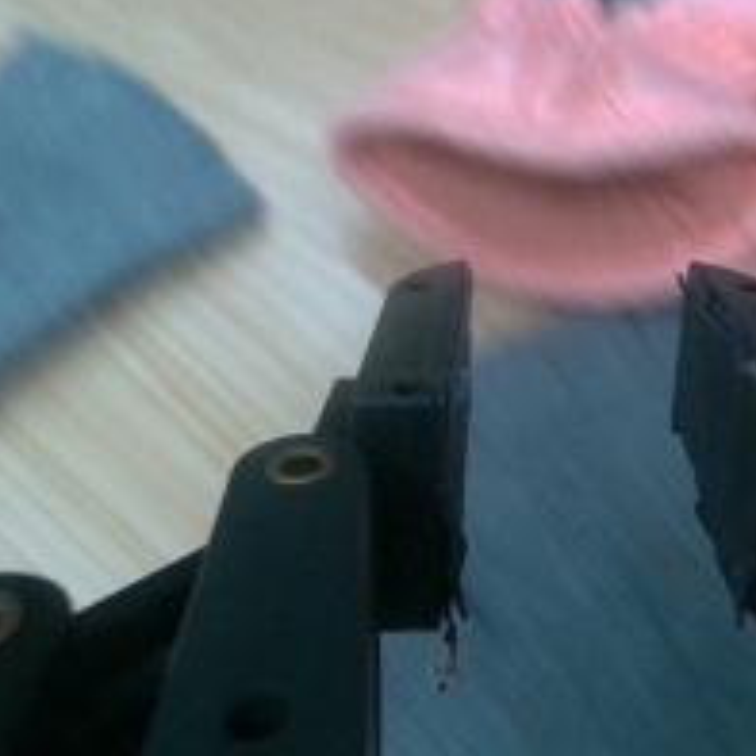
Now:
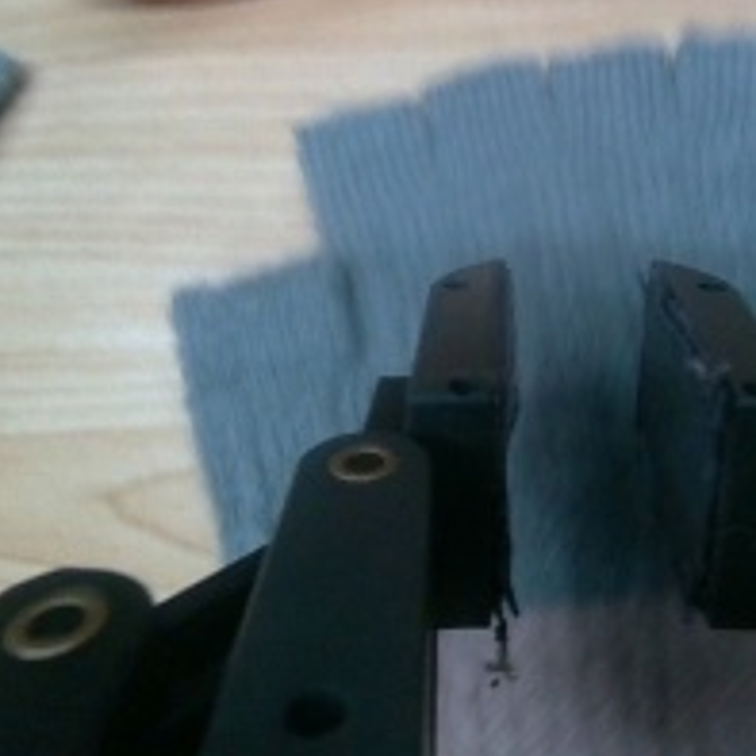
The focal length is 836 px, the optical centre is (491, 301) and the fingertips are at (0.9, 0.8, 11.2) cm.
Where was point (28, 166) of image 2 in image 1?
[215, 318]
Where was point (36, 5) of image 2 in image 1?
[302, 137]
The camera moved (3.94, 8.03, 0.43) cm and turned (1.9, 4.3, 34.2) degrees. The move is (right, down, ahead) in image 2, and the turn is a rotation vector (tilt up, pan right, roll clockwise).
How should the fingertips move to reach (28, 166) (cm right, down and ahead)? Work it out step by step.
Match in image 1: (215, 318)
Lens distortion: small
Without the rotation = (215, 318) rotated by (-1.9, -4.3, -34.2) degrees = (214, 520)
Shift in y = 520 - 166 = 354 px
Pixels from centre = 520 - 301 = 219 px
Depth = (focal length * move down - pixels from centre * move ahead) / shift = (836 * 8.03 - 219 * 0.43) / 354 = (6713.08 - 94.17) / 354 = 6618.91 / 354 = 18.7 cm
Right of the camera = (x - centre x) * depth / focal length = (28 - 491) * 18.7 / 836 = -10.4 cm
Down from the camera = (y - centre y) * depth / focal length = (166 - 301) * 18.7 / 836 = -3.0 cm
From the fingertips = (right, down, depth) - fingertips = (-10.4, -3.0, 18.7) - (0.9, 0.8, 11.2) = (-11.3, -3.8, 7.5) cm
Between the fingers? no
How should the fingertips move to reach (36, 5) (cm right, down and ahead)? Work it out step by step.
Match in image 1: (302, 137)
Lens distortion: small
Without the rotation = (302, 137) rotated by (-1.9, -4.3, -34.2) degrees = (186, 316)
Shift in y = 316 - 5 = 311 px
Pixels from centre = 316 - 301 = 15 px
Depth = (focal length * move down - pixels from centre * move ahead) / shift = (836 * 8.03 - 15 * 0.43) / 311 = (6713.08 - 6.45) / 311 = 6706.63 / 311 = 21.6 cm
Right of the camera = (x - centre x) * depth / focal length = (36 - 491) * 21.6 / 836 = -11.8 cm
Down from the camera = (y - centre y) * depth / focal length = (5 - 301) * 21.6 / 836 = -7.6 cm
From the fingertips = (right, down, depth) - fingertips = (-11.8, -7.6, 21.6) - (0.9, 0.8, 11.2) = (-12.7, -8.4, 10.4) cm
Between the fingers? no
